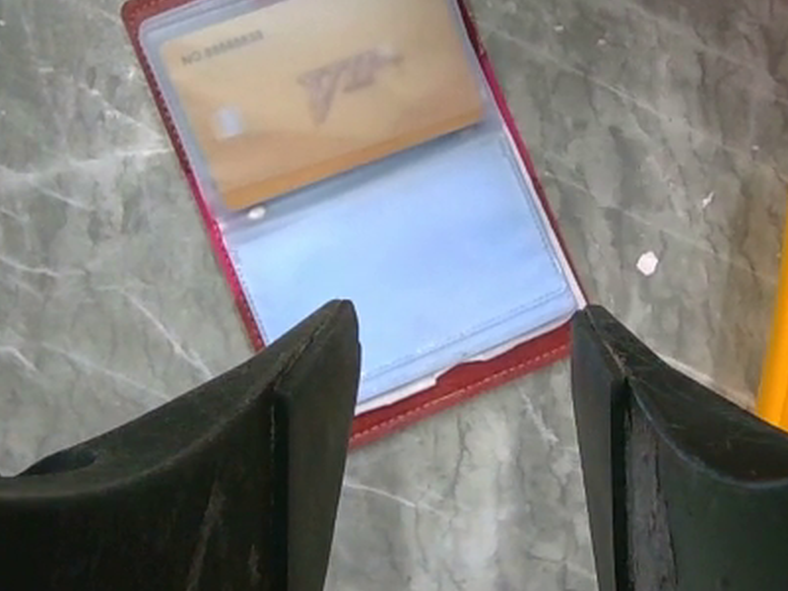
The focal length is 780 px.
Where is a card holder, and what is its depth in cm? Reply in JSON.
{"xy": [420, 223], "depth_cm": 24.5}
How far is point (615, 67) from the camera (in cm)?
26.2
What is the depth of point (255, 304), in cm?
24.0
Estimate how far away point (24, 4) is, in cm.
24.8
